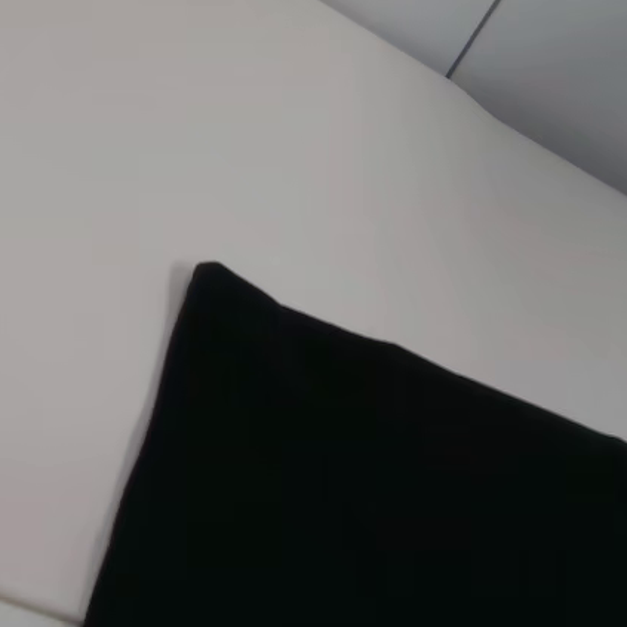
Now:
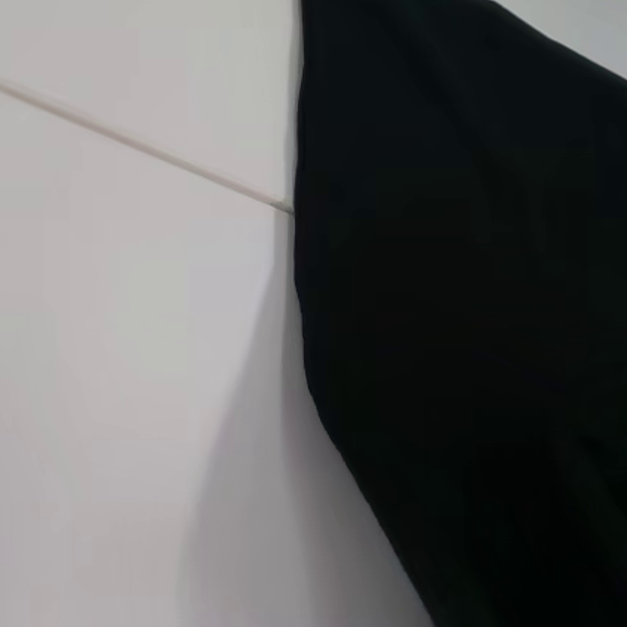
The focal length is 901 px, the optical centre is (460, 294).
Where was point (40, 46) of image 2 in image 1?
out of view
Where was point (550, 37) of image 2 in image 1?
[457, 371]
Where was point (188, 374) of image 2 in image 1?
out of view
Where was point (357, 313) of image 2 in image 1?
out of view
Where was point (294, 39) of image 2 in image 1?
[143, 415]
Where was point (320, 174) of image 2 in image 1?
[129, 576]
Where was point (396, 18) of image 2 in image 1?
[271, 376]
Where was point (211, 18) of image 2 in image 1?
[48, 405]
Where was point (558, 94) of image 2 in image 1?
[453, 436]
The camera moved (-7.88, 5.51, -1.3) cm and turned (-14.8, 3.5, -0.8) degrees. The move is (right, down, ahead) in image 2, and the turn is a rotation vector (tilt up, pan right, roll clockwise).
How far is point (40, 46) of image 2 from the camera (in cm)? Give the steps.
Match in image 1: out of view, so can't triangulate
Depth ≈ 27.9 cm
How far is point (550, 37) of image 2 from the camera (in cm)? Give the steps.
Match in image 1: (457, 371)
Lens distortion: small
With the camera's turn undone = (457, 371) rotated by (14.8, -3.5, 0.8) degrees = (402, 136)
Shift in x = 402 − 550 = -148 px
Pixels from centre = 402 − 460 = -58 px
Depth = (focal length × move right − pixels from centre × move ahead) ÷ shift = (901 × (-7.88) − (-58) × (-1.3)) ÷ (-148) = (-7099.88 − 75.4) ÷ (-148) = -7175.28 ÷ (-148) = 48.5 cm
